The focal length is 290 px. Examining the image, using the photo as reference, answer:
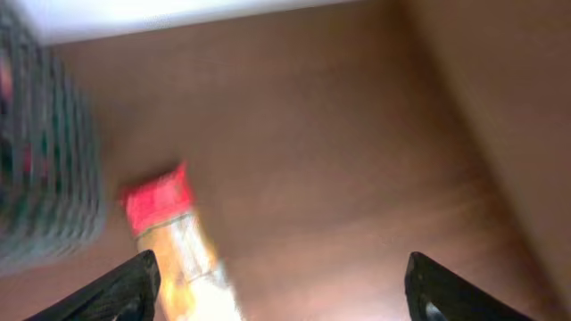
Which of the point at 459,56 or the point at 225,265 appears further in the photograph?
the point at 459,56

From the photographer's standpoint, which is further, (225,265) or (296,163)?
(296,163)

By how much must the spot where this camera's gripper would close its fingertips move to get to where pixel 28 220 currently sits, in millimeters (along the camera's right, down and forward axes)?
(-212, 16, 144)

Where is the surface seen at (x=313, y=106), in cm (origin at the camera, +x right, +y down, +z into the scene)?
(5.3, -9.1, 50.1)

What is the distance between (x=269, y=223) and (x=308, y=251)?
0.223 feet

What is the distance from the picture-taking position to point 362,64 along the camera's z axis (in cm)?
54.3

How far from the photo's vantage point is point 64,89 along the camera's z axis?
1.103 feet

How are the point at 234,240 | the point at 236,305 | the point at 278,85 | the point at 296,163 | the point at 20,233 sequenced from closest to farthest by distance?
the point at 20,233, the point at 236,305, the point at 234,240, the point at 296,163, the point at 278,85

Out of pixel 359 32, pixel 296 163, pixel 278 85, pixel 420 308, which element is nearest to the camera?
pixel 420 308

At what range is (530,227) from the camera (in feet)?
1.518

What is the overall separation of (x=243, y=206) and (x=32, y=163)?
24.9cm

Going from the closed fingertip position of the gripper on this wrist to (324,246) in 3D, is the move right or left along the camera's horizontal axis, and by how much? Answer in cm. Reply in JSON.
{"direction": "right", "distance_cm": 6.1}

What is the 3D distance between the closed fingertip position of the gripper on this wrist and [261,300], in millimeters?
334

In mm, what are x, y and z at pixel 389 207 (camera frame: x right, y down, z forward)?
(167, 75, 453)

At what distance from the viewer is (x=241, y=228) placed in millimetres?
418

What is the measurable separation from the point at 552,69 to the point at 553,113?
0.061 m

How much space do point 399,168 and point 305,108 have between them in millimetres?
185

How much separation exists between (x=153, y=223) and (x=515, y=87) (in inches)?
22.34

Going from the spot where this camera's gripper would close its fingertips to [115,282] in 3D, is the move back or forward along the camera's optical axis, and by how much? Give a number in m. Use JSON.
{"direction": "back", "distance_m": 0.023}

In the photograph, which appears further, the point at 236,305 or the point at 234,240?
the point at 234,240

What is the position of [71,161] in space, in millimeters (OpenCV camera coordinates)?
(-233, 3, 316)

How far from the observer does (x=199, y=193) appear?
428mm

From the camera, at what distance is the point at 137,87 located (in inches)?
18.70

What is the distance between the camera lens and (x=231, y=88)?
0.494 metres

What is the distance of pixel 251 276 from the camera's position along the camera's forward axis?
1.305 ft

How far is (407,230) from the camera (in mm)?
444

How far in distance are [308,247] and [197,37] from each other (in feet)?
1.346
